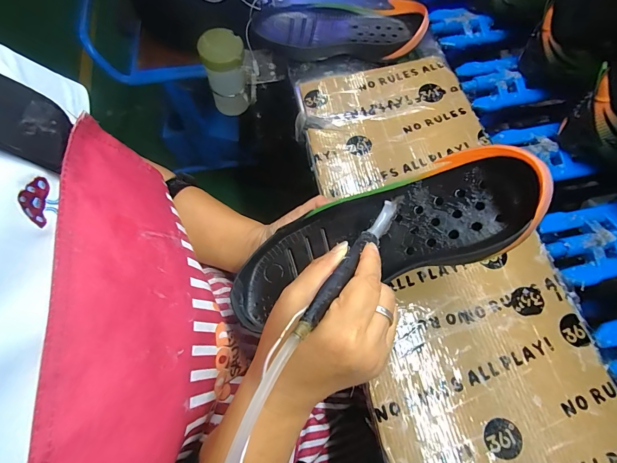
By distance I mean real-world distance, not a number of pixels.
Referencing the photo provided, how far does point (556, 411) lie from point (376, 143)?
0.35 metres

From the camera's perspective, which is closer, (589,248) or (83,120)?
(83,120)

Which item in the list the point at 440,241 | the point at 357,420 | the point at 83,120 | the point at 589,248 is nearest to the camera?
the point at 83,120

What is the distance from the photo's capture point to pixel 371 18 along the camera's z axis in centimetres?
52.1

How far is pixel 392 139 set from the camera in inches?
18.03

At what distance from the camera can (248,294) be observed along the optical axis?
0.32 metres

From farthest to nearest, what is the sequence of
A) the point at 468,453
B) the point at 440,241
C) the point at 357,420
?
1. the point at 357,420
2. the point at 468,453
3. the point at 440,241

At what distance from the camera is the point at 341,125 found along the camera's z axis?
1.537 feet

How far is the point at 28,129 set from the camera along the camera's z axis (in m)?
0.19

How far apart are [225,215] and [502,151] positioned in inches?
10.57

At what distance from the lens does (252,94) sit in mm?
600

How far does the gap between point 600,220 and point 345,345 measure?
1.490 ft

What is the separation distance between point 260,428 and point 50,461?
0.337ft

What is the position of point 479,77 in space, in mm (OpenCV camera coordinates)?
(274, -247, 533)

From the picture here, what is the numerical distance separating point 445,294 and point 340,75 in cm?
35.9

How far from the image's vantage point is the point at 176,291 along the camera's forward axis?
0.24 meters

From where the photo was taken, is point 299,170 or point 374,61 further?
point 299,170

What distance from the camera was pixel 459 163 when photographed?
10.74 inches

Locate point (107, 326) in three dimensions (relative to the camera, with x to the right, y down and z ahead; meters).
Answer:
(-0.113, 0.053, 0.187)

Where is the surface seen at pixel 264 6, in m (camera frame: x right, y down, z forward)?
(-0.071, -0.360, 0.533)

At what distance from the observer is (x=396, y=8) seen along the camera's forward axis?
1.661 feet

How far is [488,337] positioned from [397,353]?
9.7cm

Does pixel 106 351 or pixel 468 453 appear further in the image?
pixel 468 453
